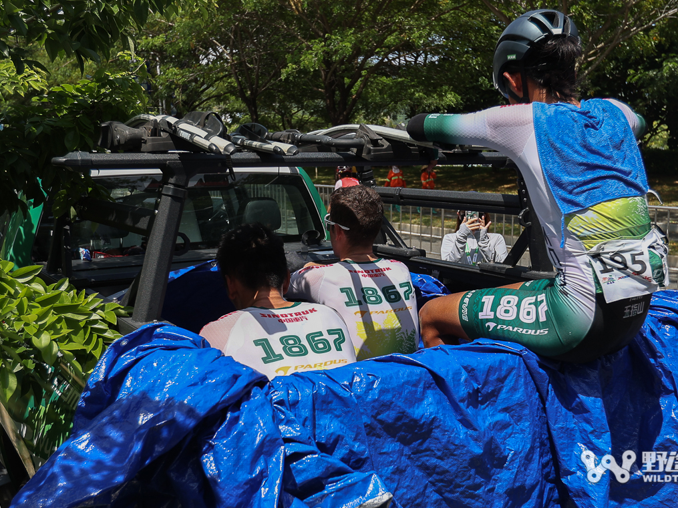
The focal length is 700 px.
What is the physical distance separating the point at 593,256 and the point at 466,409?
27.7 inches

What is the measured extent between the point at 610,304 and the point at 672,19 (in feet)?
49.2

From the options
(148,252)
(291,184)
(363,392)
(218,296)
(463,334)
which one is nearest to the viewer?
(363,392)

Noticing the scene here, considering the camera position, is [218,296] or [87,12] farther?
[218,296]

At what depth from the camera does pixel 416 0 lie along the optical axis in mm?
16397

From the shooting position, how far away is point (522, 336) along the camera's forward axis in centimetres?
253

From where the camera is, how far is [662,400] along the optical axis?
255cm

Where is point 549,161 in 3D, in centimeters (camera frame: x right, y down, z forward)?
(72, -31, 238)

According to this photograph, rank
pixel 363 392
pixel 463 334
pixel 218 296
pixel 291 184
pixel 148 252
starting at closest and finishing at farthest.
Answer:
pixel 363 392 < pixel 148 252 < pixel 463 334 < pixel 218 296 < pixel 291 184

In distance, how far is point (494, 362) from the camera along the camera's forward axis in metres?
2.30

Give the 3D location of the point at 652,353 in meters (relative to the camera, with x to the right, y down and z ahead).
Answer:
(1.18, 0.38, 2.63)

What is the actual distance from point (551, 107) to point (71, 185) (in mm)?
2461

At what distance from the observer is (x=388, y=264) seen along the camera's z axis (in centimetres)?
321

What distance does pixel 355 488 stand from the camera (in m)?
1.82

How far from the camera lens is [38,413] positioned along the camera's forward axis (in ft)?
8.82

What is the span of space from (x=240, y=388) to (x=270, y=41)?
17.5m

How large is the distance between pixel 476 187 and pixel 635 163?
21.3m

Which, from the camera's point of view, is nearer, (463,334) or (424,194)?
(463,334)

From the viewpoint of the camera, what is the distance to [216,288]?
13.0ft

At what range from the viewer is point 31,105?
3586mm

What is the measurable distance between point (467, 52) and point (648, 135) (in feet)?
42.8

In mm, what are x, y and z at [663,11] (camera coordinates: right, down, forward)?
(6444, -4813, 13858)

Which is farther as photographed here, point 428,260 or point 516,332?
point 428,260
